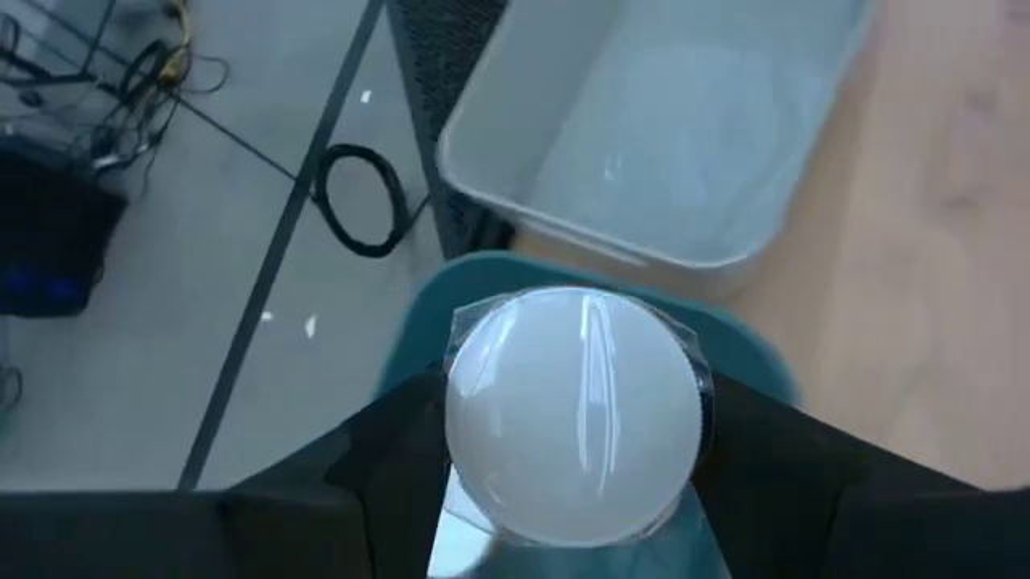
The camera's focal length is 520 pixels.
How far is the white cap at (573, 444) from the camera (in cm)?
8.9
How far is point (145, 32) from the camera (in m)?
2.10
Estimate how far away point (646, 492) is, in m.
0.09
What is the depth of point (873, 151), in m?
0.23
